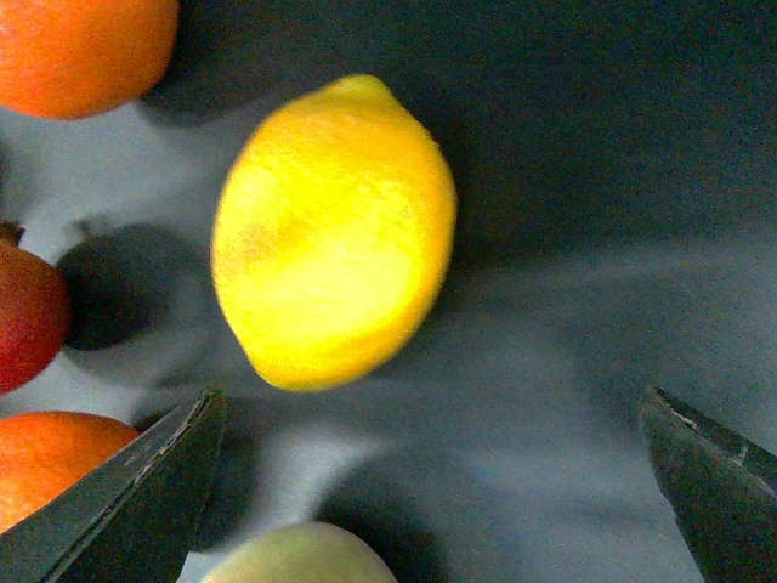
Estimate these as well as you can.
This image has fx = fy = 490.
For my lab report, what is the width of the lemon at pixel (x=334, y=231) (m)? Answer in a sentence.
A gripper closing on the lemon at pixel (x=334, y=231) needs an opening of about 0.071 m.
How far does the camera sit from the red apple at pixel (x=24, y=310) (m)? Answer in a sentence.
Along the camera's viewing axis, the red apple at pixel (x=24, y=310) is 0.188 m out.
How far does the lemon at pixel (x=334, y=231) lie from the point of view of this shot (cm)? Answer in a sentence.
In camera coordinates, the lemon at pixel (x=334, y=231) has a depth of 11.3 cm.
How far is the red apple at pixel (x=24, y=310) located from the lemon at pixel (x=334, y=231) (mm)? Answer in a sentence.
The vector from the red apple at pixel (x=24, y=310) to the lemon at pixel (x=334, y=231) has a length of 151 mm.
